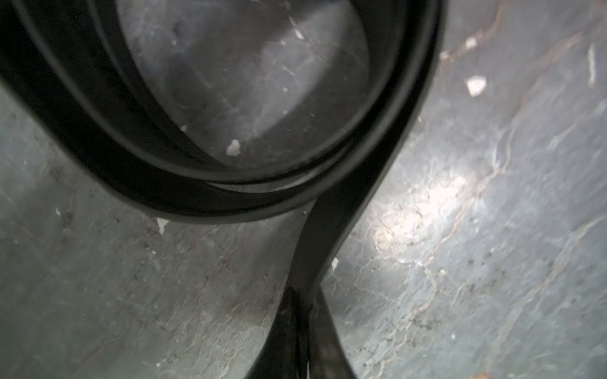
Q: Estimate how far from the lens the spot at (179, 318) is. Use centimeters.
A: About 11.4 cm
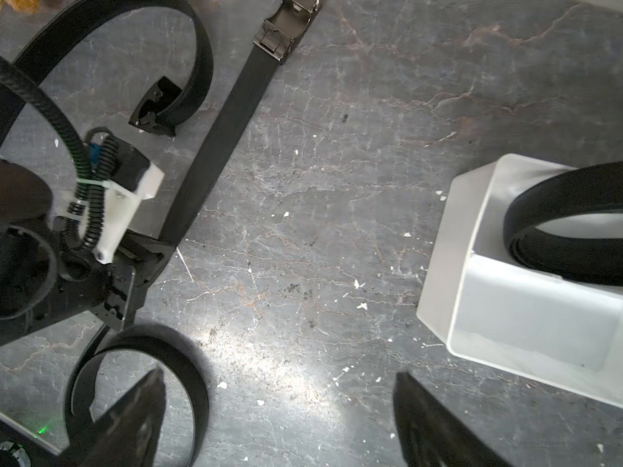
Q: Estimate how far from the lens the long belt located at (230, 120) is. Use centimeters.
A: About 30.5 cm
